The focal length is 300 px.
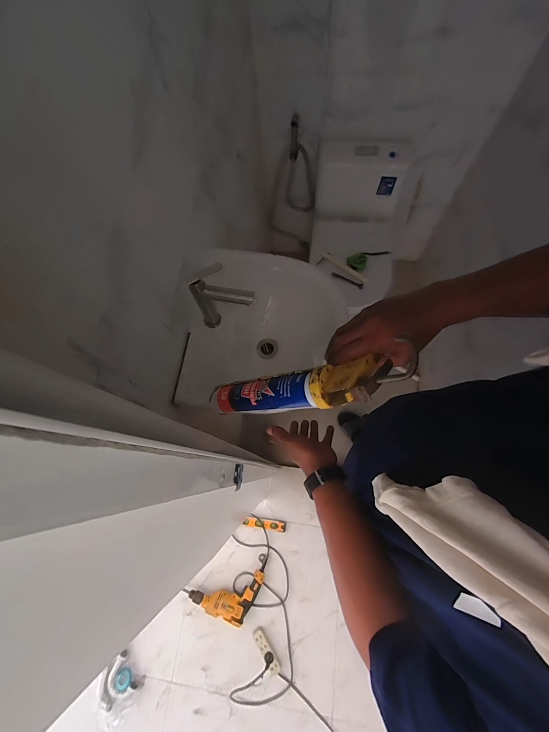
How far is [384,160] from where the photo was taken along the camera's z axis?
3.857 ft

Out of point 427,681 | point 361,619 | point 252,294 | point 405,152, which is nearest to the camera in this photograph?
point 427,681

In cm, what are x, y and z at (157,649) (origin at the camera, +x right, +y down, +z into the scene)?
(-50.8, 122.7, 128.6)

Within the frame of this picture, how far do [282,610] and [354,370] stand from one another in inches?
53.70

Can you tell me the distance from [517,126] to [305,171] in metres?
0.81

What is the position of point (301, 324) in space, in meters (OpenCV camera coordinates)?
(0.076, -0.117, 0.836)

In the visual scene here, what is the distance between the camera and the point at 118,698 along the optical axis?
1208 mm

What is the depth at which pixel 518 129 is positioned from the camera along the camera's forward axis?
3.361ft

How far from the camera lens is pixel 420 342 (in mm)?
365

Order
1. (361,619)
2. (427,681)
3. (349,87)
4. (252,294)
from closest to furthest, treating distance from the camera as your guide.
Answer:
(427,681) < (361,619) < (252,294) < (349,87)

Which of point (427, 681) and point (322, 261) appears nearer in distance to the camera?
point (427, 681)

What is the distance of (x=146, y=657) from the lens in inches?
49.95

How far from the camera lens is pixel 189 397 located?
64.2 centimetres

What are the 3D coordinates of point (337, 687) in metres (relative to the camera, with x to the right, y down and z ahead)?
(0.251, 1.279, 1.181)

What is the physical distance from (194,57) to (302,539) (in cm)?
157.1

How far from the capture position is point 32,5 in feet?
1.08

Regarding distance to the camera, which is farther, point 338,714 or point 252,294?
point 338,714

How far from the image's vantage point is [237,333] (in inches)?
31.34

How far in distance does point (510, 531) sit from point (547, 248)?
32.9cm

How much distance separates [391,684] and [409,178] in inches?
58.25

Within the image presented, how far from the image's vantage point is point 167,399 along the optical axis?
64.6 cm

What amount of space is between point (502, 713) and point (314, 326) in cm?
73.7

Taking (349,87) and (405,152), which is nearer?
(349,87)
